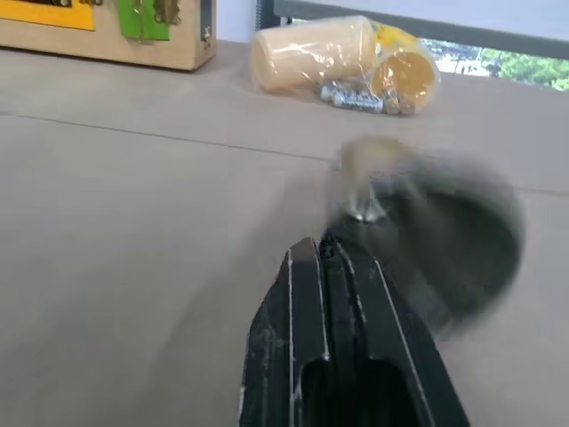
Give me the depth of the point at x=196, y=30. Report lengths in centimeters. Tell me briefly. -> Relative to the camera, the point at x=196, y=30 sits at a depth of 34.4 cm.
how far away is the point at x=459, y=376 from the camera in this shot
Report lengths in centimeters. Tell me briefly. -> The estimated depth of the point at x=459, y=376 from the camera is 10.7 cm.
Can you tell how far the point at x=31, y=404 is from the camera (centimeters)? Tell me briefly. -> From the lens, the point at x=31, y=404 is about 9.2 cm away.
Guess how far the point at x=158, y=397 is from the lens. Report lengths in centimeters. Tell me briefly. -> From the lens, the point at x=158, y=397 is about 9.6 cm away.
Where along the depth axis is the point at x=36, y=274, counting from the camera (centimeters)? Tell me briefly. -> The distance between the lens and the point at x=36, y=274 is 12.8 cm.
